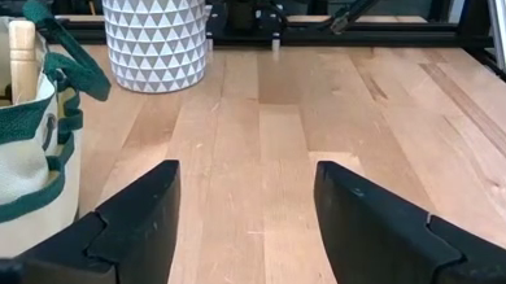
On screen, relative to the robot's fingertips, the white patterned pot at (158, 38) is higher.
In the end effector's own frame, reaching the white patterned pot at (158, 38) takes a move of 7.1 cm left, 4.3 cm down and 41.3 cm forward.
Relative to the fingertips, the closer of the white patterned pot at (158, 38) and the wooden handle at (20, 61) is the wooden handle.
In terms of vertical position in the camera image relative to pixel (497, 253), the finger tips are further up.
